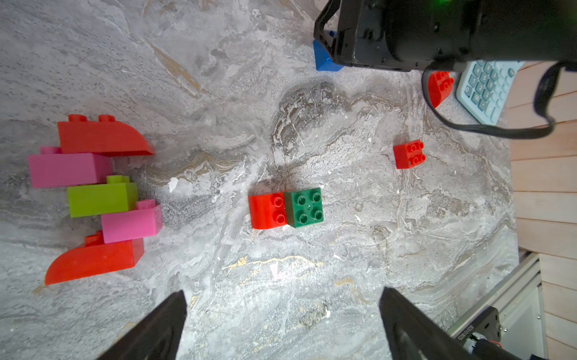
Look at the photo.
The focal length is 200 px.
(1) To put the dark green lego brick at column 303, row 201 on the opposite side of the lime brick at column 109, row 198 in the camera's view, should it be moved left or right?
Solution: Left
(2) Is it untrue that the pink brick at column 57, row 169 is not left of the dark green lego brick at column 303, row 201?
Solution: Yes
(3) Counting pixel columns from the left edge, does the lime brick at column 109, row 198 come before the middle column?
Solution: Yes
